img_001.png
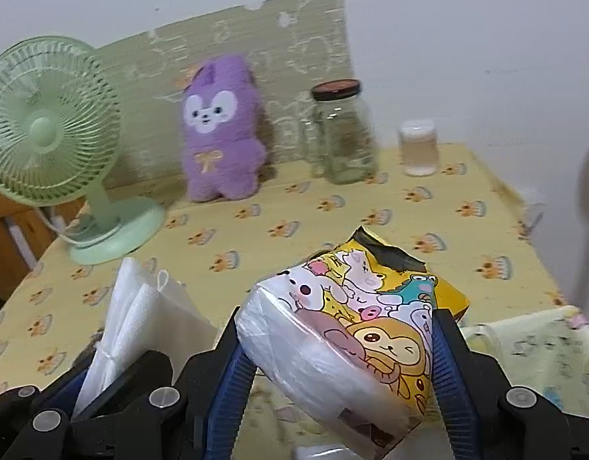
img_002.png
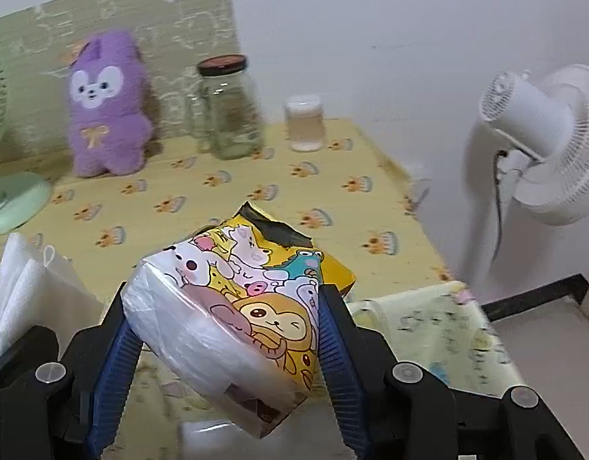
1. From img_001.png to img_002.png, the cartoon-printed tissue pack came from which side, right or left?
right
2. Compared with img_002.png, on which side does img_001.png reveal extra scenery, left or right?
left
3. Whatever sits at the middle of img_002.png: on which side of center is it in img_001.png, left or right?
right
